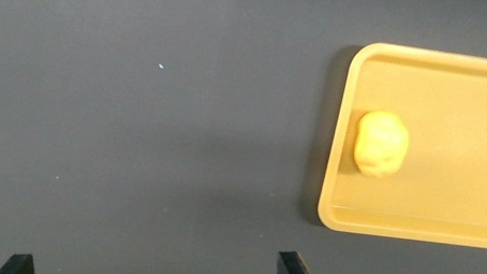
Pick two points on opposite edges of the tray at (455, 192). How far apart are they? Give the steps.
Actual size: about 26.4 cm
Opposite edges: (419, 239), (441, 53)
Apparent size = sqrt((441 - 419)^2 + (239 - 53)^2) = 187 px
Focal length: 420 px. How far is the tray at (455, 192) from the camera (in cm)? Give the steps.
Depth = focal length * actual size / apparent size = 420 * 26.4 / 187 = 59.3 cm
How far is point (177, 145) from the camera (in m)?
0.585
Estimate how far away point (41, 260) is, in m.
0.619
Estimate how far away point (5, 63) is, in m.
0.554
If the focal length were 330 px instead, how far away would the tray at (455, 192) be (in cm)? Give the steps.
Depth = focal length * actual size / apparent size = 330 * 26.4 / 187 = 46.6 cm
